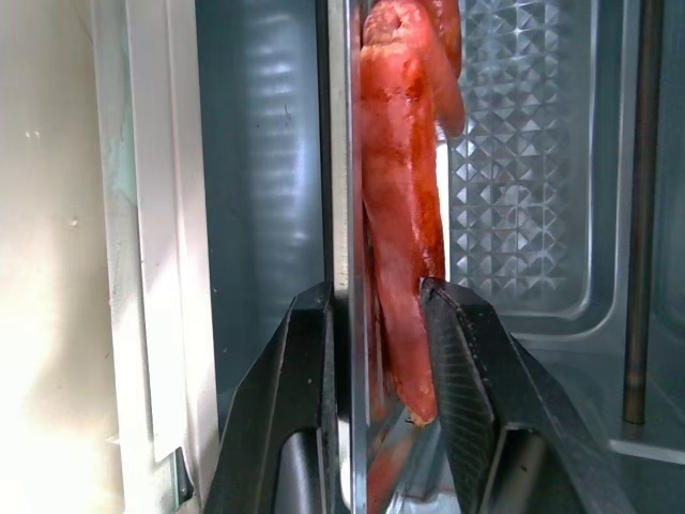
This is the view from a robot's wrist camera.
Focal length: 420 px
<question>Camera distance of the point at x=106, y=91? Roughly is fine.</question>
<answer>81 millimetres</answer>
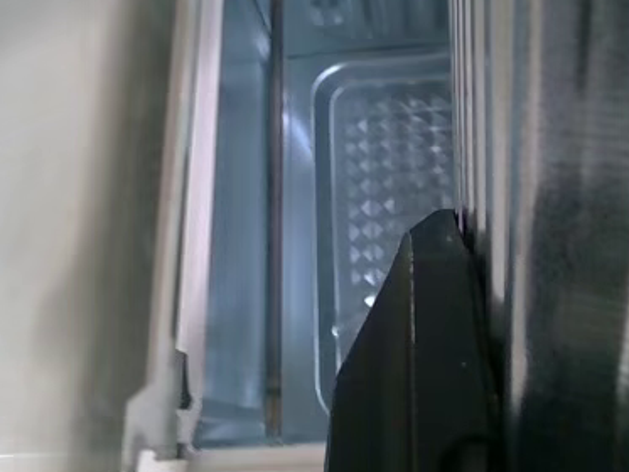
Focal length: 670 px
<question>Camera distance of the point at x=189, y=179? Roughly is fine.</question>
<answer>223 millimetres</answer>
